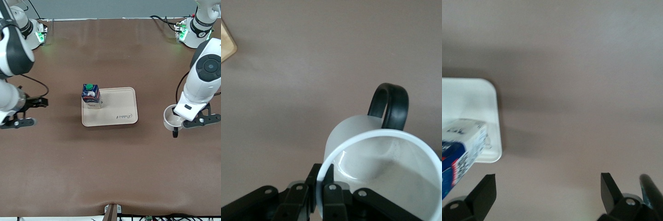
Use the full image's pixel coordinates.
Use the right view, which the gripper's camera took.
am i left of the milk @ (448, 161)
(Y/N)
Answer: N
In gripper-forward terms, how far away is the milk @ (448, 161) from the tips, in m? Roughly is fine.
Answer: 0.12 m
